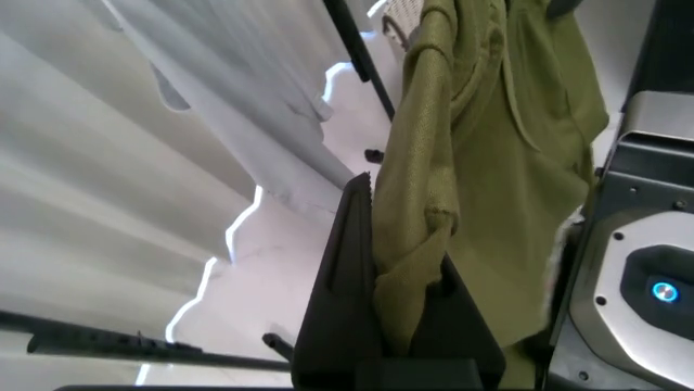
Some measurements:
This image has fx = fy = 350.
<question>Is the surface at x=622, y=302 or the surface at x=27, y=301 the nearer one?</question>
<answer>surface at x=622, y=302</answer>
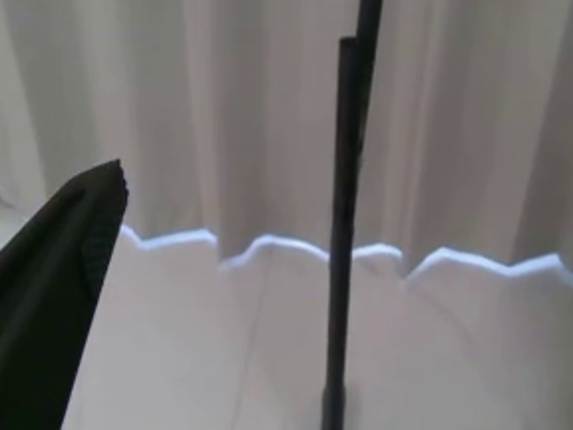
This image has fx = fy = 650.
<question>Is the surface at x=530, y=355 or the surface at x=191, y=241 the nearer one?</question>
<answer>surface at x=530, y=355</answer>
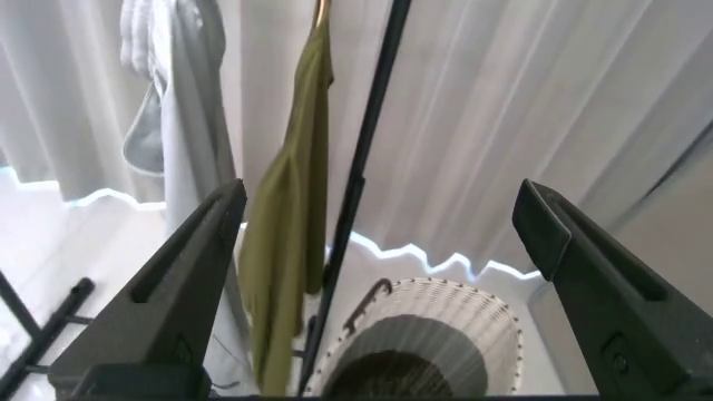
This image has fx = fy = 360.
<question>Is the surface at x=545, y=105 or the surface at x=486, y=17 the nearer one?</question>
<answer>surface at x=486, y=17</answer>
